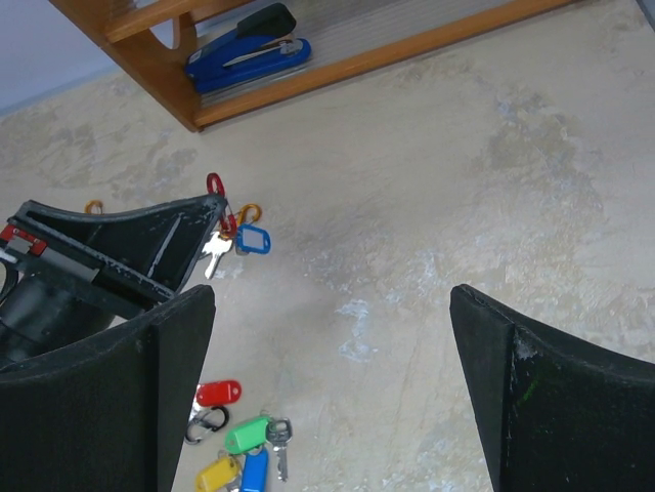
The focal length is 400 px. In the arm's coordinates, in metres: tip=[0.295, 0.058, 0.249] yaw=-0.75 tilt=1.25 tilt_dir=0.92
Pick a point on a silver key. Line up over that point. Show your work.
Silver key: pixel (278, 429)
Where the gripper would land: (406, 353)
Error right in the image ≈ -0.122 m
Error up in the image ≈ -0.067 m
Image right, in the arm's axes = (cos(yaw), sin(yaw)) = (cos(-0.75), sin(-0.75)) = (0.732, -0.682)
Image up, in the arm's axes = (-sin(yaw), cos(yaw)) = (0.682, 0.732)
Move = error right × image right + error up × image up = -0.122 × (0.732, -0.682) + (-0.067) × (0.682, 0.732) = (-0.135, 0.034) m
Target = tip + move = (0.295, 0.058) + (-0.135, 0.034) = (0.160, 0.092) m
Length of the move = √((-0.135)² + 0.034²) = 0.139 m
Lined up to begin with (within 0.02 m)? 0.139 ≥ 0.02, so no
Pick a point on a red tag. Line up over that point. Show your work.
Red tag: pixel (217, 394)
Where the gripper would land: (406, 353)
Error right in the image ≈ -0.187 m
Error up in the image ≈ -0.036 m
Image right, in the arm's axes = (cos(yaw), sin(yaw)) = (cos(-0.75), sin(-0.75)) = (0.732, -0.682)
Image up, in the arm's axes = (-sin(yaw), cos(yaw)) = (0.682, 0.732)
Move = error right × image right + error up × image up = -0.187 × (0.732, -0.682) + (-0.036) × (0.682, 0.732) = (-0.161, 0.101) m
Target = tip + move = (0.295, 0.058) + (-0.161, 0.101) = (0.134, 0.159) m
Length of the move = √((-0.161)² + 0.101²) = 0.190 m
Lined up to begin with (within 0.02 m)? 0.190 ≥ 0.02, so no
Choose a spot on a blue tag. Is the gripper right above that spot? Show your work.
Blue tag: pixel (256, 468)
Where the gripper would land: (406, 353)
Error right in the image ≈ -0.141 m
Error up in the image ≈ -0.100 m
Image right, in the arm's axes = (cos(yaw), sin(yaw)) = (cos(-0.75), sin(-0.75)) = (0.732, -0.682)
Image up, in the arm's axes = (-sin(yaw), cos(yaw)) = (0.682, 0.732)
Move = error right × image right + error up × image up = -0.141 × (0.732, -0.682) + (-0.100) × (0.682, 0.732) = (-0.171, 0.023) m
Target = tip + move = (0.295, 0.058) + (-0.171, 0.023) = (0.124, 0.081) m
Length of the move = √((-0.171)² + 0.023²) = 0.173 m
Lined up (within 0.02 m)? 0.173 ≥ 0.02, so no
